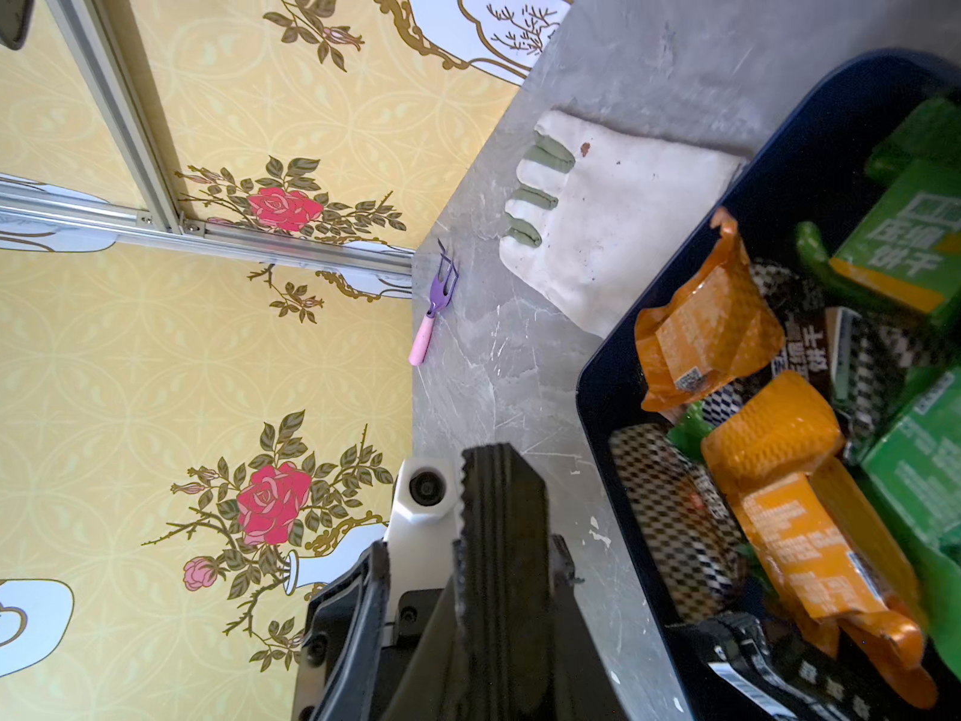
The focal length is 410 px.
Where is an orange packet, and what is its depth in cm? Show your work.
Position in the image: (709, 339)
Edges: (635, 335), (754, 284)
Apparent size = √((754 - 635)² + (335 - 284)²) = 129 px
True size ≈ 5.6 cm
Depth = focal length × true size / apparent size = 410 × 5.6 / 129 = 17.8 cm
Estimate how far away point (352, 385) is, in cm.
80.6
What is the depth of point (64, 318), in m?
0.631
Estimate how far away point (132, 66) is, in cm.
45.8
